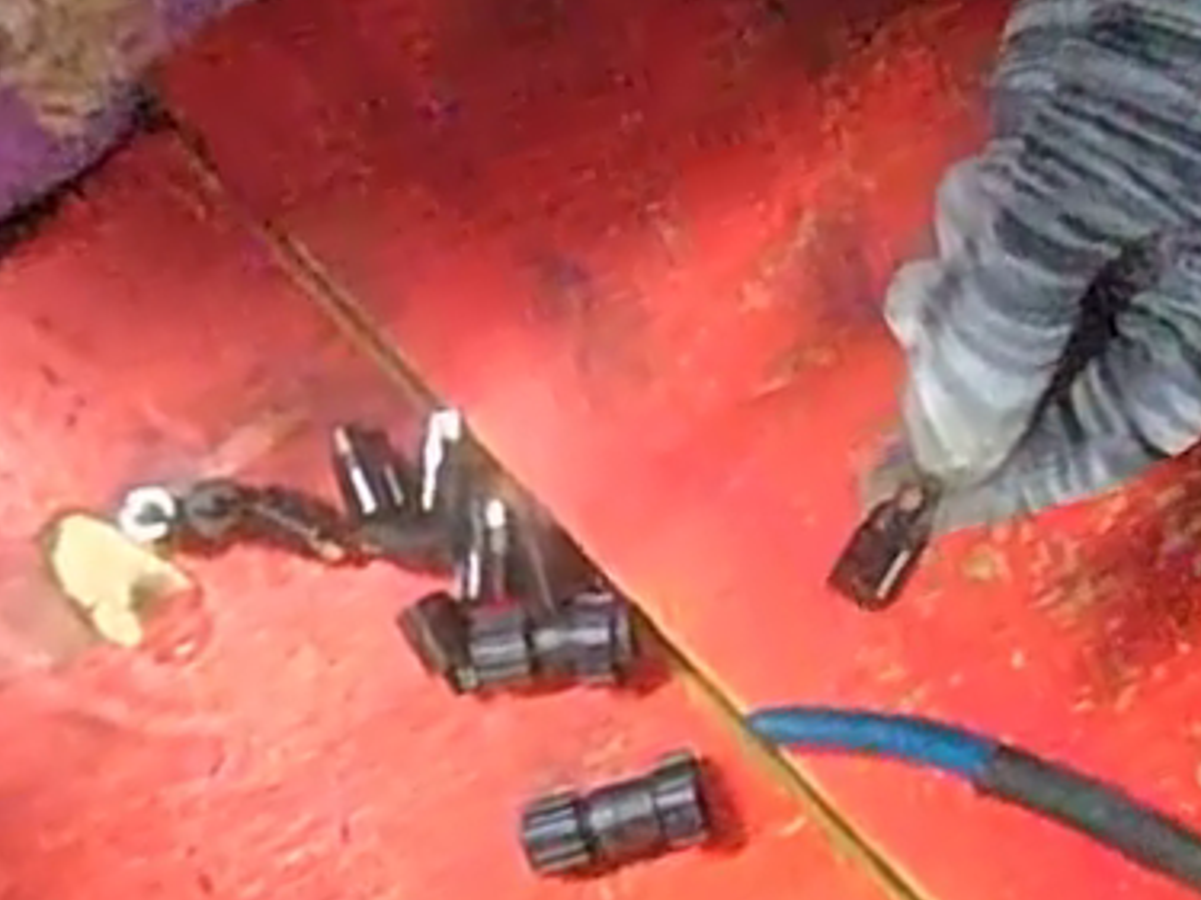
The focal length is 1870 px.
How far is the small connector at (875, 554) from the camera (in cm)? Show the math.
Opposite edges: (925, 482), (850, 602)
Physical size ≈ 2.4 cm
Size in the image = √((925 − 850)² + (602 − 482)²) = 142 px
Distance = focal length × physical size ÷ size in the image = 1870 × 2.4 ÷ 142 = 31.6 cm
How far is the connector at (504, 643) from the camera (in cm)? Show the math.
Opposite edges: (403, 637), (637, 637)
Physical size ≈ 4.9 cm
Size in the image = 637 − 403 = 234 px
Distance = focal length × physical size ÷ size in the image = 1870 × 4.9 ÷ 234 = 39.2 cm
